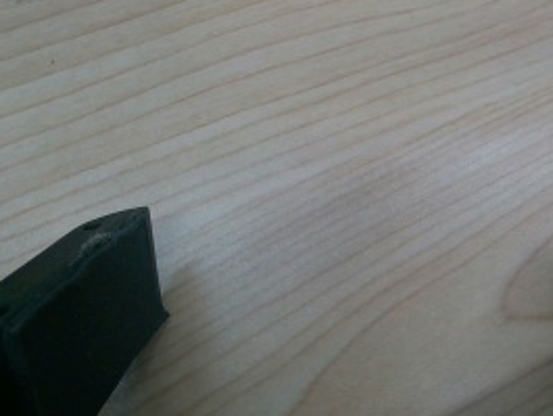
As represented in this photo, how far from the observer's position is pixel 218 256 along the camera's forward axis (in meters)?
0.104

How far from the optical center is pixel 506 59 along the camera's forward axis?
0.119 metres

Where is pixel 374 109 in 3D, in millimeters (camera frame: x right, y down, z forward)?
(26, -26, 116)

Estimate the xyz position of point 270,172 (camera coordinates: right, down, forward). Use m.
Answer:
(-0.001, -0.009, 0.112)

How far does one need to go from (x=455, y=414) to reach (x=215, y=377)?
49mm

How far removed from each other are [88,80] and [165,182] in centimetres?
4.1

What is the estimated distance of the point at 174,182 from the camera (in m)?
0.114

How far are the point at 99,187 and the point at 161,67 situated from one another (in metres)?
0.038

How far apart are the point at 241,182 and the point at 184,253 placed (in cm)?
2.1

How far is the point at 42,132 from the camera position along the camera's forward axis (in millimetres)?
124

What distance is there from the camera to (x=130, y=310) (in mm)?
79

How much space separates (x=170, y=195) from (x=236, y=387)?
0.047m

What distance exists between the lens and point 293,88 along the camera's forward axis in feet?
0.400

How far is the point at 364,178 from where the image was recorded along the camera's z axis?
10.8 cm

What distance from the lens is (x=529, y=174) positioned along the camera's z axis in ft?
0.341

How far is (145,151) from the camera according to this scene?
11.8cm

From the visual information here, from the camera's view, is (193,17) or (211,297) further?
(193,17)

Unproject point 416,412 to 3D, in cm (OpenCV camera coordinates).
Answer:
(2.8, 4.1, 8.6)

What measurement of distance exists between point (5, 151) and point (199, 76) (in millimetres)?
52

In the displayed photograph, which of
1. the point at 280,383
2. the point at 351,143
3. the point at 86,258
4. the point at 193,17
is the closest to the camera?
the point at 86,258

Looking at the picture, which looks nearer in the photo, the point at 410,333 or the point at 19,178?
the point at 410,333

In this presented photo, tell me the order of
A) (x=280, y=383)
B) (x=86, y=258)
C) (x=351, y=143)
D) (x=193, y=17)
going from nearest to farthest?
(x=86, y=258)
(x=280, y=383)
(x=351, y=143)
(x=193, y=17)

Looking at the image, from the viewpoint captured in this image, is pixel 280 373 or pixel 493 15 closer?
pixel 280 373
